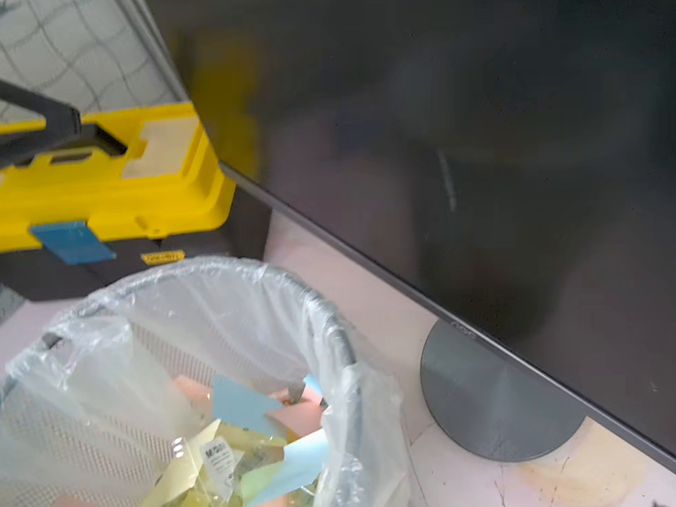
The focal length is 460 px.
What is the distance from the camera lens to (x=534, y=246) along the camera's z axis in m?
0.235

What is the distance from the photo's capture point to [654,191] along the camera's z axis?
163 millimetres

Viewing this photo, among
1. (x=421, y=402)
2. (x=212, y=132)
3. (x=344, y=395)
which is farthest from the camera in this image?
(x=421, y=402)

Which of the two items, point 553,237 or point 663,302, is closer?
point 663,302

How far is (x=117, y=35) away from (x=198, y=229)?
0.443 metres

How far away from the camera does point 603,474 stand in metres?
0.417

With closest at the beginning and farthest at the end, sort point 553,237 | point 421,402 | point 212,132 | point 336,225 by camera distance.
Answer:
1. point 553,237
2. point 336,225
3. point 212,132
4. point 421,402

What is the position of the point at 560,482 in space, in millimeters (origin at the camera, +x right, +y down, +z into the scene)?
(227, 221, 427)

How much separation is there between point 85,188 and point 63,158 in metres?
0.066

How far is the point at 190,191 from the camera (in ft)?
1.849

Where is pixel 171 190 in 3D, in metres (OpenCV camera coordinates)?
(-0.174, -0.063, 0.566)

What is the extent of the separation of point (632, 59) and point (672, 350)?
14.3cm

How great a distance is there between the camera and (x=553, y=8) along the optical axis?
0.503 feet

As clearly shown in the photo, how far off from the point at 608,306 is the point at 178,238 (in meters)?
0.504

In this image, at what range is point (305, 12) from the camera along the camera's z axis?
25.9 centimetres

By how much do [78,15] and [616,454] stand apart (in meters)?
0.923

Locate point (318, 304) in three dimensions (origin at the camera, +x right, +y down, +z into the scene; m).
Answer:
(-0.009, 0.030, 0.296)

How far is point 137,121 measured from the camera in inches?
25.42

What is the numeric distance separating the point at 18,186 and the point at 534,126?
61.4cm

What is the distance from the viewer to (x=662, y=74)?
0.137m

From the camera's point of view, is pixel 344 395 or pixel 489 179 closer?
pixel 489 179

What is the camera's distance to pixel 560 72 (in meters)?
0.166

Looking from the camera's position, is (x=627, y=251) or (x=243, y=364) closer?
(x=627, y=251)
